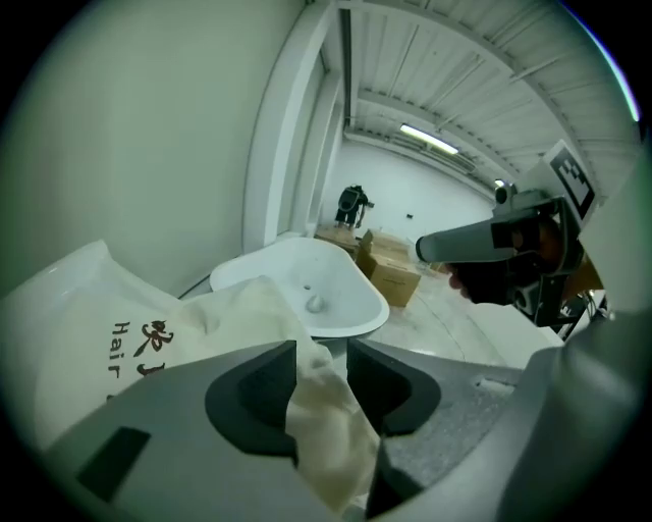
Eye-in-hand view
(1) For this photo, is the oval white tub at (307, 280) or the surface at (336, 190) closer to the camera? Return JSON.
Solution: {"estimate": "oval white tub at (307, 280)"}
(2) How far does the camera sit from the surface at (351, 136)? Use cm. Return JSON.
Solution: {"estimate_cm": 298}
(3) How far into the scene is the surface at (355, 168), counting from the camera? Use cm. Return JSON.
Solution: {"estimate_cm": 349}
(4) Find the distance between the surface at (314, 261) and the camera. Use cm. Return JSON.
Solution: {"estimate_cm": 150}
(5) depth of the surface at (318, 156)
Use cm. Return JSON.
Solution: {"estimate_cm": 162}
